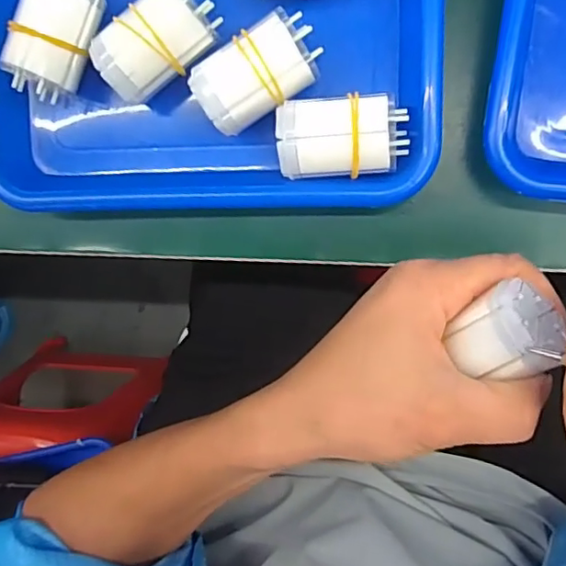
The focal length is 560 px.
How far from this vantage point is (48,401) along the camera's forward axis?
1.148 metres

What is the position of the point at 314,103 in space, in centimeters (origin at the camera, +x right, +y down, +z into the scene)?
(1.5, -8.7, 27.3)

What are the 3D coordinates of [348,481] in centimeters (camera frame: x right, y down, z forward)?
(5.0, 14.9, 42.5)

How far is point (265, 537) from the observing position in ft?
1.369

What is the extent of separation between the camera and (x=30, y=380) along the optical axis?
1110mm

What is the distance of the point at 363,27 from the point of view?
298mm

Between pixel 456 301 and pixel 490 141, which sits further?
pixel 490 141

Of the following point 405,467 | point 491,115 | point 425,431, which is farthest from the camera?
point 405,467

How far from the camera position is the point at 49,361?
109.0 cm

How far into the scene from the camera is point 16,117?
1.046ft

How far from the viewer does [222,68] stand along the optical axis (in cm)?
27.3

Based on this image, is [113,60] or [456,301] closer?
[456,301]

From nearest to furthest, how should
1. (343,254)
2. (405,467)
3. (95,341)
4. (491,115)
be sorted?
(491,115) < (343,254) < (405,467) < (95,341)

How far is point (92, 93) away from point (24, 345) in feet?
3.265

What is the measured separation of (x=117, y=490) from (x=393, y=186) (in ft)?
0.738

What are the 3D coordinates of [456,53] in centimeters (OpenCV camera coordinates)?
(9.7, -12.8, 31.6)

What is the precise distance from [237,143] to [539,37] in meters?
0.169

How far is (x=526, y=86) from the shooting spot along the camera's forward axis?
29.5 cm

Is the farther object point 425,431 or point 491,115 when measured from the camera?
point 491,115

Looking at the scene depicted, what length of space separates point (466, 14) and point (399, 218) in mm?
118

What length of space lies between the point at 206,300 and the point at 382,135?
297 mm

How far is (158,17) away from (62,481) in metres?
0.273

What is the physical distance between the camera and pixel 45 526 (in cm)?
32.6
